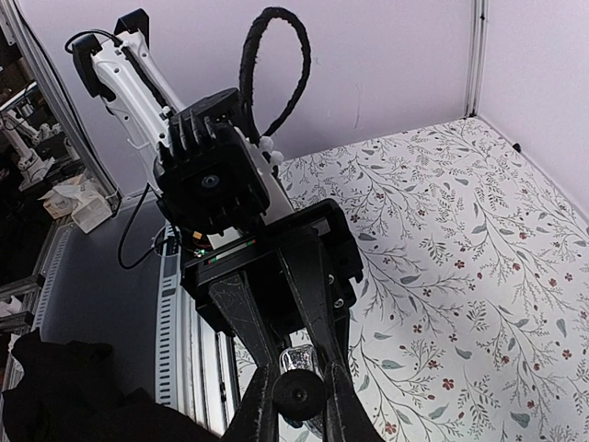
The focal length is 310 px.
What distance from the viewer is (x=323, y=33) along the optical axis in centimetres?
59.4

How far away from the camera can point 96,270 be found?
59.9 centimetres

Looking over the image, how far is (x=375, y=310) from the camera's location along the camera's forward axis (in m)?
0.44

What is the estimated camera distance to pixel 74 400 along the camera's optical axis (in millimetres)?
330

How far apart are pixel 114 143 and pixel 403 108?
73.8 cm

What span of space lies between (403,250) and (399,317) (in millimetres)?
124

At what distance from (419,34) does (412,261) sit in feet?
1.76

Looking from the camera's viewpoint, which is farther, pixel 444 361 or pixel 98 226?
pixel 98 226

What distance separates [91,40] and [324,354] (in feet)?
1.16

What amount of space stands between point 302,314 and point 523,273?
18.54 inches

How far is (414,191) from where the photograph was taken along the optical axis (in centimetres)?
58.9

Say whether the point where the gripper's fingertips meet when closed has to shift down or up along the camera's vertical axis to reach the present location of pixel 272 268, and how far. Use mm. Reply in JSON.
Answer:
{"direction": "up", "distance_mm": 27}

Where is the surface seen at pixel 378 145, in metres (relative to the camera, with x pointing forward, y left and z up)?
(0.715, -0.197, 0.177)

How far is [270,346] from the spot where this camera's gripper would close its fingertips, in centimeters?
3.7

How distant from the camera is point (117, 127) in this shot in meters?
0.63

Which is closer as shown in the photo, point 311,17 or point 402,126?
point 311,17

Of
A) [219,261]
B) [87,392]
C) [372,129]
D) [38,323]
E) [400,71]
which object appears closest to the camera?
[219,261]

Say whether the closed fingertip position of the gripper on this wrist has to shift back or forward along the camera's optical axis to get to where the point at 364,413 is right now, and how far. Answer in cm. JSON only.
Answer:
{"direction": "back", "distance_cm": 2.9}

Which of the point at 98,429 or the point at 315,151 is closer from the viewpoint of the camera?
the point at 98,429

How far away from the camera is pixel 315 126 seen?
29.67 inches

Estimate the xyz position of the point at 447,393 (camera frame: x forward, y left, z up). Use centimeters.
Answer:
(33.3, -19.8, -22.7)

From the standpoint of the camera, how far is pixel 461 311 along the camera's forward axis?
40.7 cm

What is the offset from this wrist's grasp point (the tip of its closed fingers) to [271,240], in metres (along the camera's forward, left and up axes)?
(0.072, 0.014, 0.041)

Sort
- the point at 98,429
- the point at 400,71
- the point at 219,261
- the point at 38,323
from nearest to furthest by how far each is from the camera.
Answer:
the point at 219,261, the point at 98,429, the point at 38,323, the point at 400,71

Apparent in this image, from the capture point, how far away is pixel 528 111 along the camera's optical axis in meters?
0.56

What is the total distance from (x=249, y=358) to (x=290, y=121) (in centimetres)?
53.5

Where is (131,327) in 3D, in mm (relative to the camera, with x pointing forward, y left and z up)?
(486, 295, -193)
